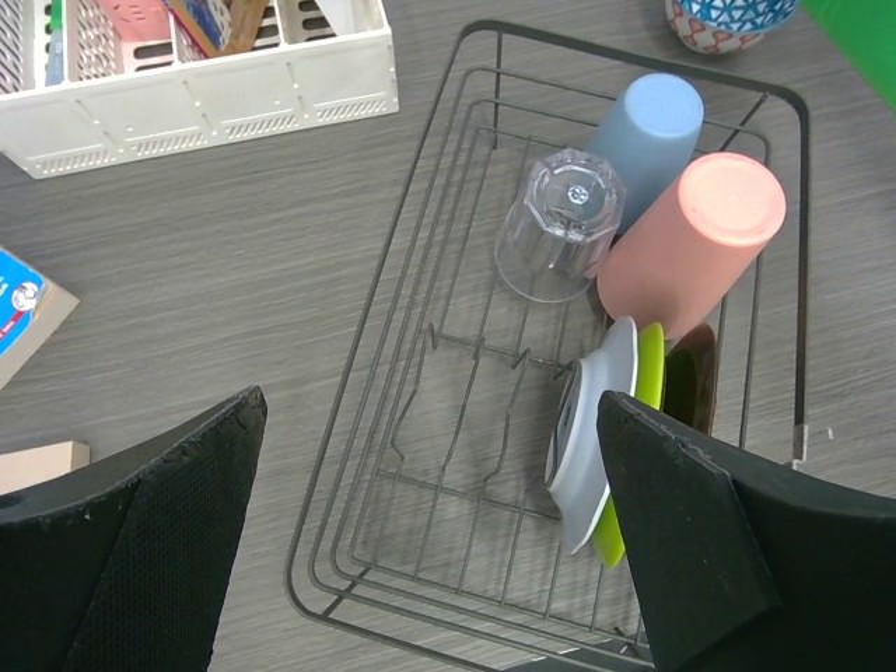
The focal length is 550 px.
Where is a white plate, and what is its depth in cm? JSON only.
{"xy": [577, 483], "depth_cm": 29.5}
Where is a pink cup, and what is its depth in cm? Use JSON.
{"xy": [695, 241], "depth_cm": 30.4}
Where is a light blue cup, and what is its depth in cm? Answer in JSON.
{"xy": [648, 133], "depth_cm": 34.4}
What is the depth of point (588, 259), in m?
0.374
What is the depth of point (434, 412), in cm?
41.5
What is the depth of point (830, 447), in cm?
41.2
